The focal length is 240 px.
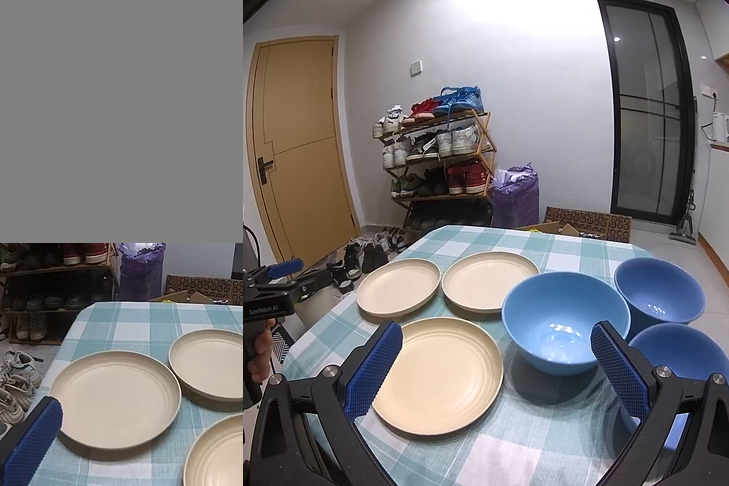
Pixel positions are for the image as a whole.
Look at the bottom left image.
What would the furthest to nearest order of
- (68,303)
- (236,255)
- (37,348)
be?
(236,255) > (37,348) > (68,303)

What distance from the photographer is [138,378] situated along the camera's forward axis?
398 mm

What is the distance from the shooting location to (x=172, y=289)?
1188mm

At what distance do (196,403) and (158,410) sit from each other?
63mm

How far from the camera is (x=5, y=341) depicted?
1335 millimetres

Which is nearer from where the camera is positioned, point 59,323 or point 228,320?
point 228,320

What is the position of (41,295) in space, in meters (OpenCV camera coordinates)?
(-0.423, -0.341, 1.145)

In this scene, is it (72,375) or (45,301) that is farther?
(45,301)

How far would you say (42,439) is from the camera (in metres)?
0.096

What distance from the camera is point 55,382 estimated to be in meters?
0.371

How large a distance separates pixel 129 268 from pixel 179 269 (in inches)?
16.07

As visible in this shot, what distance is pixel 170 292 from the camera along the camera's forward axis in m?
1.196

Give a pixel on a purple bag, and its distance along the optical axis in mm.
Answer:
(143, 265), 873 mm

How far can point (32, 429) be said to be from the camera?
0.089 meters

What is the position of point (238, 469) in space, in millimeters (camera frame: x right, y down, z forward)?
(136, 137, 249)

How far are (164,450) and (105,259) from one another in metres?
0.897

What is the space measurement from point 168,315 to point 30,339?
96.0 centimetres

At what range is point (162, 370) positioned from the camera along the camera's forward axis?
0.387 metres
